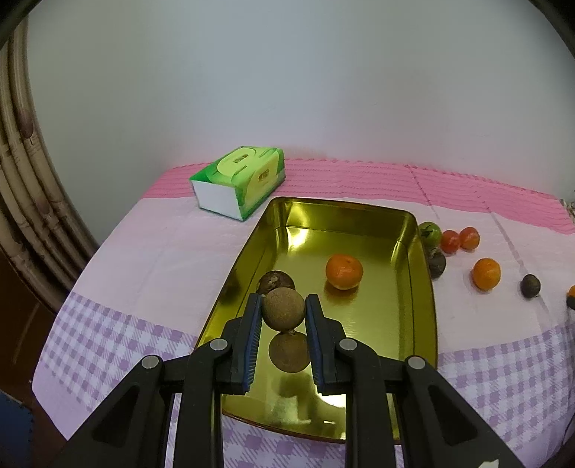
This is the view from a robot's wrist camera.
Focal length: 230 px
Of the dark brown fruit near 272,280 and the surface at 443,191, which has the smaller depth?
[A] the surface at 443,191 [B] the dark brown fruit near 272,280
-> B
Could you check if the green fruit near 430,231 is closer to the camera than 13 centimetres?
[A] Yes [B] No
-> B
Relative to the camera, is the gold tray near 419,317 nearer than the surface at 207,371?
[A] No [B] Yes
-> A
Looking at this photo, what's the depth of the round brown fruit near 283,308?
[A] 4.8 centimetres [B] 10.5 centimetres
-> B
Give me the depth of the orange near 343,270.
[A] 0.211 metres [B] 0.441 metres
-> A
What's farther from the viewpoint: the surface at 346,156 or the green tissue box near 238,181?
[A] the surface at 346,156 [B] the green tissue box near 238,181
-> A
